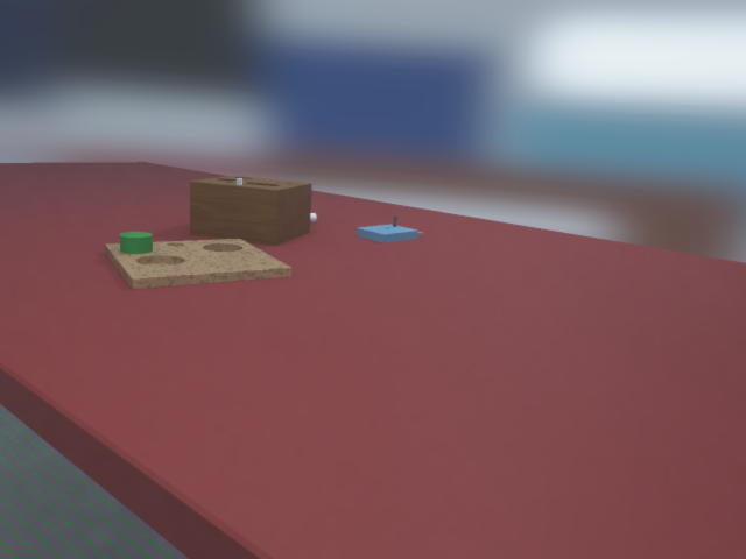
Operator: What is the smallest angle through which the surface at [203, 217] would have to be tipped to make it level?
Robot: 90 degrees
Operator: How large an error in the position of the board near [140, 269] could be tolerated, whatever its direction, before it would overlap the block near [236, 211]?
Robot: 2.4 cm
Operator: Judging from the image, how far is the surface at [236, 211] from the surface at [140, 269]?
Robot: 21.3 cm
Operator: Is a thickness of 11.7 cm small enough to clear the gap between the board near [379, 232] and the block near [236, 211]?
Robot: no
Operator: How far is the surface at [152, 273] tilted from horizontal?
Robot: 2 degrees
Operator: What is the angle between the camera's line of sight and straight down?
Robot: 75 degrees
